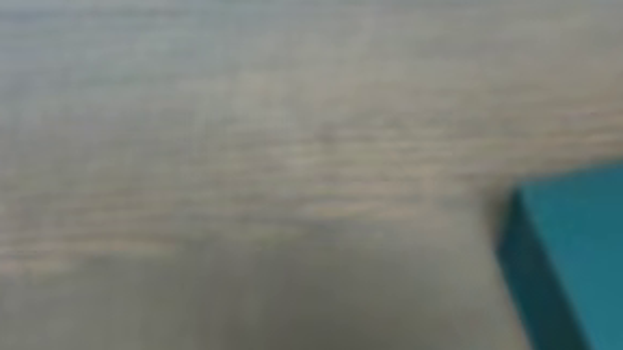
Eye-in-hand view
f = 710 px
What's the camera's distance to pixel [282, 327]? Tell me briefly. Pixel [282, 327] appears at a camera distance of 16.3 inches.
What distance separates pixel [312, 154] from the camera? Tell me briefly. The camera is separated from pixel [312, 154] by 19.2 inches.
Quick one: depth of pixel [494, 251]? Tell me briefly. The distance between the lens and pixel [494, 251] is 16.9 inches.
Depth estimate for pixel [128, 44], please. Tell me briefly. The photo places pixel [128, 44] at a depth of 22.0 inches.
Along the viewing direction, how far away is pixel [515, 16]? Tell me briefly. The photo places pixel [515, 16] at a depth of 21.8 inches.
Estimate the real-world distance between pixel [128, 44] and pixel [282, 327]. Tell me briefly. The straight-line distance between pixel [128, 44] and pixel [282, 327] is 10.2 inches.
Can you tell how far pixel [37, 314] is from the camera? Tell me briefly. From the lens, pixel [37, 314] is about 17.1 inches away.
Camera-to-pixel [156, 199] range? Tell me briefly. The z-distance from the camera to pixel [156, 199] is 18.7 inches.
